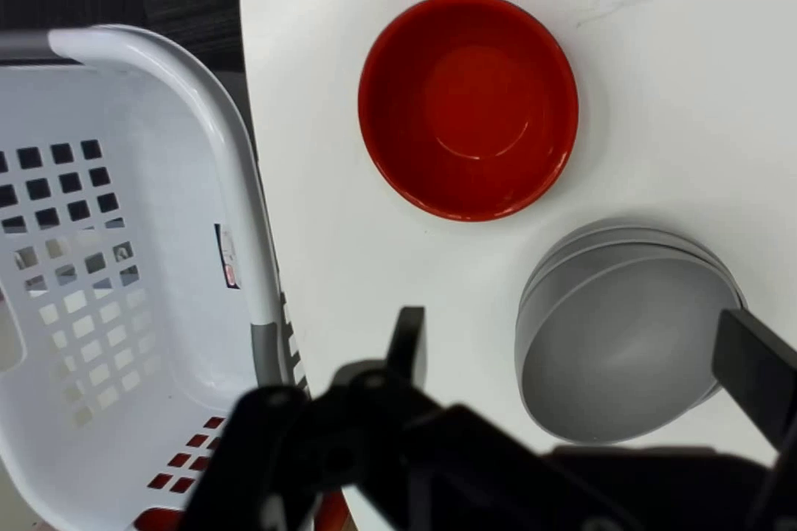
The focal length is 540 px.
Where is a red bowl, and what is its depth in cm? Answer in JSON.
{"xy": [468, 96], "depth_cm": 44.1}
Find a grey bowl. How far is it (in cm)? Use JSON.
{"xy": [629, 290], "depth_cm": 47.1}
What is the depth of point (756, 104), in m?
0.406
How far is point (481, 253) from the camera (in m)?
0.501
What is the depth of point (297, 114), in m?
0.478
